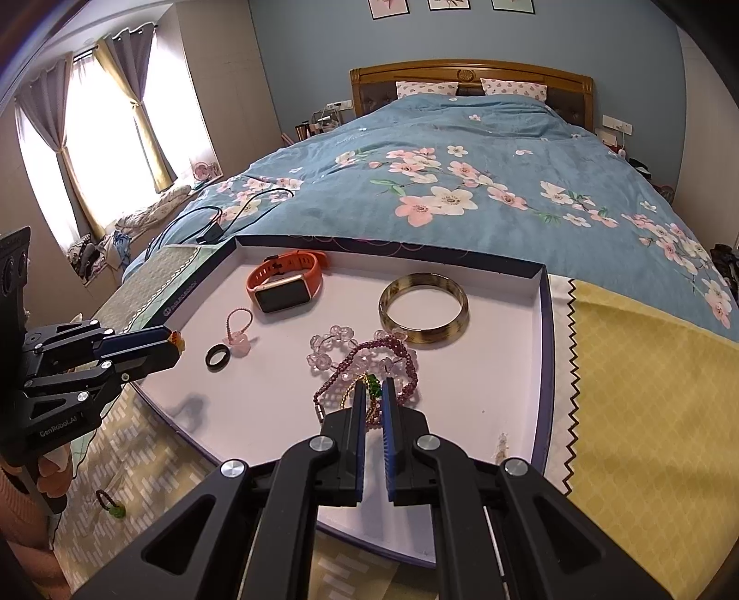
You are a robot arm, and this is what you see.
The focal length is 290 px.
1. how far away is the spot at pixel (200, 321) from the camera in this shot
Answer in mm. Number only.
235
2. Measure how far the spot at pixel (200, 321) and the spot at pixel (428, 470) are from each other. Answer in mm. Number only.
244
3. Taking depth into account, what's the distance between the spot at pixel (374, 199) and the spot at pixel (259, 212) in mm? Number only.
398
